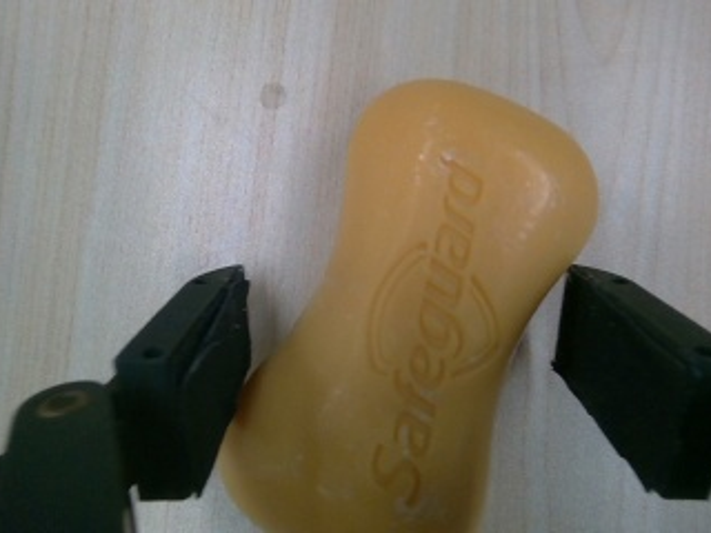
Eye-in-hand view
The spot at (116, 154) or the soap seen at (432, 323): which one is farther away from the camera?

spot at (116, 154)

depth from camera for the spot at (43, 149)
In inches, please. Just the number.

4

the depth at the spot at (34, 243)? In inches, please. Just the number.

4

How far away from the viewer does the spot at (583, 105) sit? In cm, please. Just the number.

12

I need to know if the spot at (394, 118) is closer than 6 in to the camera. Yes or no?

yes

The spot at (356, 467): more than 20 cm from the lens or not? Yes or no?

no

